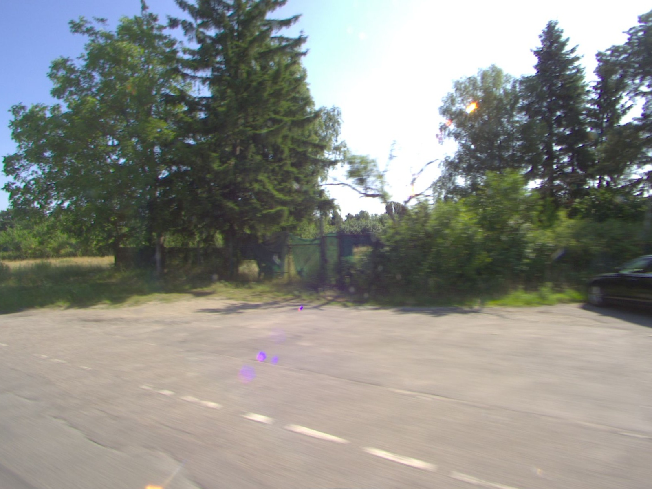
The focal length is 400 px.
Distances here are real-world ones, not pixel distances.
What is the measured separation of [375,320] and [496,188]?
263 inches

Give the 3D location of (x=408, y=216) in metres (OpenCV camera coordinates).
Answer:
(3.15, -1.00, 15.05)

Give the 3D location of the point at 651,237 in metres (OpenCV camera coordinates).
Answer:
(11.87, -0.25, 14.20)

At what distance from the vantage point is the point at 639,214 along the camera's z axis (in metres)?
23.3

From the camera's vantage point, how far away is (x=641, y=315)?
9837mm

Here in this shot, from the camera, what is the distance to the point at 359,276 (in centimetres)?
1429

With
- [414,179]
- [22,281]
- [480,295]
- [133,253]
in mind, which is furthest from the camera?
[133,253]

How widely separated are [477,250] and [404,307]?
3458mm

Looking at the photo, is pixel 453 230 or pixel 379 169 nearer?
pixel 453 230

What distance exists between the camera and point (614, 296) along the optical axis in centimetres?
1041

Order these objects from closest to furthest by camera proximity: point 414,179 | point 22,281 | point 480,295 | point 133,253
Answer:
point 480,295 < point 414,179 < point 22,281 < point 133,253

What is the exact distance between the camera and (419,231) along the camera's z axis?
13.9 m

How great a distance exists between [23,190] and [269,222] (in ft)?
38.4

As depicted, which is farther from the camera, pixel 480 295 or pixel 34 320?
pixel 480 295

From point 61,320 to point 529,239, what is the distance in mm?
14140

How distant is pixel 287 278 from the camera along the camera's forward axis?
54.6 feet

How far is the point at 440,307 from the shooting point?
37.5ft

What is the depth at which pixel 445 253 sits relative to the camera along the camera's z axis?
12.6m

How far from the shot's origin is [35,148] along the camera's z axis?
1650 cm

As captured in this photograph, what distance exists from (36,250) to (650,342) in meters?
94.0

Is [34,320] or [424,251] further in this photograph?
[424,251]

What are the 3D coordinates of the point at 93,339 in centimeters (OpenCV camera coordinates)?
(-447, 177, 783)

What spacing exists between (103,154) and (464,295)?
17296mm
